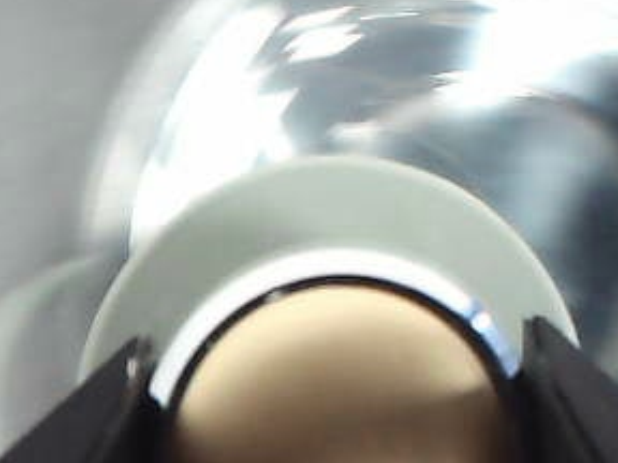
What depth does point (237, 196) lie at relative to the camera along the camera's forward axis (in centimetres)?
13.8

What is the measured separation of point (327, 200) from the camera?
0.433ft

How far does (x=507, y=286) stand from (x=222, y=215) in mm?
75

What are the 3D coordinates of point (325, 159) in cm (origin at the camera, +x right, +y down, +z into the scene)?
(0.2, -1.1, 14.6)

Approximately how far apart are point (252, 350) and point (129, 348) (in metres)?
0.018

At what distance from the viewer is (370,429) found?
0.110 metres

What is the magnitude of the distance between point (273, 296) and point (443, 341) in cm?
2.0

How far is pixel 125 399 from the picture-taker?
109mm

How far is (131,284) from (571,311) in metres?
0.168

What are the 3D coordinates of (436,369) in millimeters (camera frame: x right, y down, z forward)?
(14, 15, 110)

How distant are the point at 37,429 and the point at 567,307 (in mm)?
199

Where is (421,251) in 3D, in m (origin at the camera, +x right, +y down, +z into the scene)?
(0.016, 0.003, 0.143)

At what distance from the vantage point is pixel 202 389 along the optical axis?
11.0 cm

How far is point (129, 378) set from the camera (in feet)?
0.370

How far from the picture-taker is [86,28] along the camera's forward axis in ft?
1.352

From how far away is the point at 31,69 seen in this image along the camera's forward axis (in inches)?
16.08

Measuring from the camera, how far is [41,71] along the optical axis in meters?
0.410
